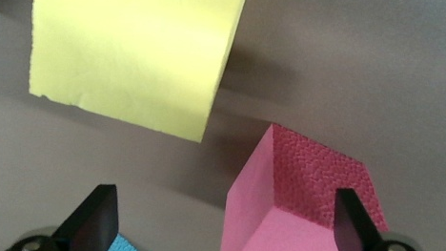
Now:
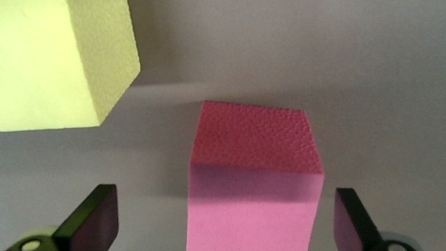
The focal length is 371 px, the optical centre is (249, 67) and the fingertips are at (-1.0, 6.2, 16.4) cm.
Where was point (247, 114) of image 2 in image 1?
[315, 153]
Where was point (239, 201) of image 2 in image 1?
out of view
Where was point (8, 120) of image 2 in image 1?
[98, 102]
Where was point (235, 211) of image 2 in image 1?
out of view
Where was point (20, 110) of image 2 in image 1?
[119, 97]
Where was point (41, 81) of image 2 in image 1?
[160, 78]
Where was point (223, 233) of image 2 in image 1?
out of view
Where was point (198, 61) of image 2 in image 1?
[284, 82]
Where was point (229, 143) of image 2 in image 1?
[306, 190]
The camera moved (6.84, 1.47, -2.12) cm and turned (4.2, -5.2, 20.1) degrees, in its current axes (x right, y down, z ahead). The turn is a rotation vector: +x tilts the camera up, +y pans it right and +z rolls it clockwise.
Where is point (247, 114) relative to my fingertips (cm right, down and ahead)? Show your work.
Match in image 1: (315, 153)
Lens distortion: small
Corrected for the turn = (315, 153) rotated by (-4.2, 5.2, -20.1) degrees = (383, 149)
Disparity in x = 383 − 247 = 136 px
Pixels from centre = 383 − 249 = 134 px
Depth = (focal length × move right − pixels from centre × move ahead) / disparity = (371 × 6.84 − 134 × (-2.12)) / 136 = (2537.64 − (-284.08)) / 136 = 2821.72 / 136 = 20.7 cm
Right of the camera = (x − centre x) × depth / focal length = (247 − 249) × 20.7 / 371 = -0.1 cm
Down from the camera = (y − centre y) × depth / focal length = (114 − 67) × 20.7 / 371 = 2.6 cm
Offset = (right, down, depth) − fingertips = (-0.1, 2.6, 20.7) − (-1.0, 6.2, 16.4) = (0.9, -3.6, 4.3) cm
Between the fingers? no
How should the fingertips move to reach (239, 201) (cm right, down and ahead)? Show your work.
Match in image 1: out of view, so can't triangulate
Estimated depth ≈ 16.8 cm
Right of the camera = (x − centre x) × depth / focal length = (239 − 249) × 16.8 / 371 = -0.5 cm
Down from the camera = (y − centre y) × depth / focal length = (201 − 67) × 16.8 / 371 = 6.1 cm
Offset = (right, down, depth) − fingertips = (-0.5, 6.1, 16.8) − (-1.0, 6.2, 16.4) = (0.5, -0.1, 0.4) cm
Between the fingers? yes
